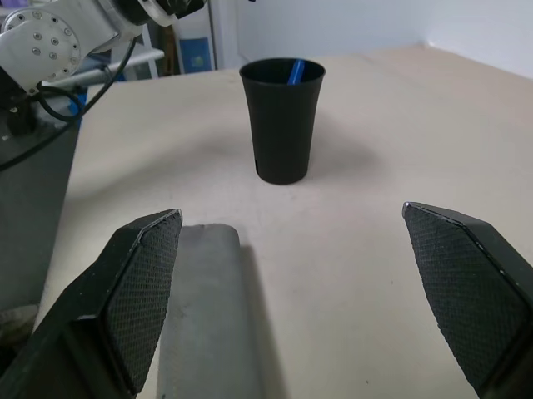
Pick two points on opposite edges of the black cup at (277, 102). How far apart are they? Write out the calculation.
Real span ≈ 13.0 cm
Endpoints: (263, 180), (285, 58)
Apparent span = sqrt((285 - 263)^2 + (180 - 58)^2) = 124 px
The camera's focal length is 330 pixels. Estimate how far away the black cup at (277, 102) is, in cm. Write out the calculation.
Depth = focal length * real span / apparent span = 330 * 13.0 / 124 = 34.6 cm
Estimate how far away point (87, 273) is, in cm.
6.3
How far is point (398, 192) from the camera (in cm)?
33.5
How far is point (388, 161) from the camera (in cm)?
38.0
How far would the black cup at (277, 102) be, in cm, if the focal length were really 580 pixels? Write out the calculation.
Depth = focal length * real span / apparent span = 580 * 13.0 / 124 = 60.8 cm
